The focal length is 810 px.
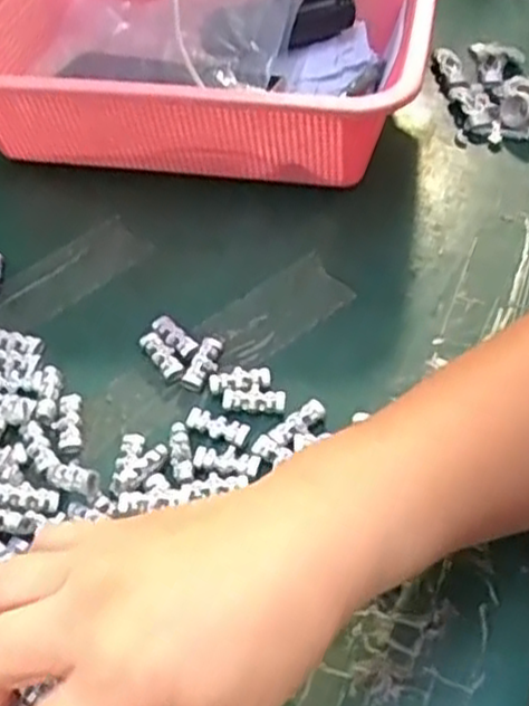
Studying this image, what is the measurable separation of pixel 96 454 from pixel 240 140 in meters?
0.199

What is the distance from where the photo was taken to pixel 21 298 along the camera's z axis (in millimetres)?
447

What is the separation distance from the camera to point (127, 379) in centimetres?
40.9

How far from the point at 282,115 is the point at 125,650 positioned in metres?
0.294

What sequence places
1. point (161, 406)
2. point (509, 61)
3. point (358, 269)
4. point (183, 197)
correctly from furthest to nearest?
point (509, 61) → point (183, 197) → point (358, 269) → point (161, 406)

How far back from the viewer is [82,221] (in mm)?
495

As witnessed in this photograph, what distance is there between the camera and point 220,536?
252 mm

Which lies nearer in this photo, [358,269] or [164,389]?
[164,389]

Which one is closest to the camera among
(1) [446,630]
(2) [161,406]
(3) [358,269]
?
(1) [446,630]

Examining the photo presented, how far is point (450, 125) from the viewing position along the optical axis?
537 millimetres

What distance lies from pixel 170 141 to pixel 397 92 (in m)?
0.140

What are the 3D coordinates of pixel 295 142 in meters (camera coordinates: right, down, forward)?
(0.017, -0.120, 0.455)

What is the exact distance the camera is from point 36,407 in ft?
1.282

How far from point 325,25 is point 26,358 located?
1.051 feet

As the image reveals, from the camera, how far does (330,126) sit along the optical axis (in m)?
0.439

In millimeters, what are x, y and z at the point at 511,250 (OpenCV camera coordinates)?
(141, -59, 462)

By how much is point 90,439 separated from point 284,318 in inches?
4.69

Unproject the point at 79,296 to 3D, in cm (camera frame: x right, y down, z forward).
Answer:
(-10.3, -3.2, 44.9)

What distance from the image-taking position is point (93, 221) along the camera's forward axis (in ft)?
1.621

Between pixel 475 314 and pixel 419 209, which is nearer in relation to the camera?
pixel 475 314

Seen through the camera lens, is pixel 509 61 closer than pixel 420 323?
No

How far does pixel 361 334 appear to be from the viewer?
423 millimetres

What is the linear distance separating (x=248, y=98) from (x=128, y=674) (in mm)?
300
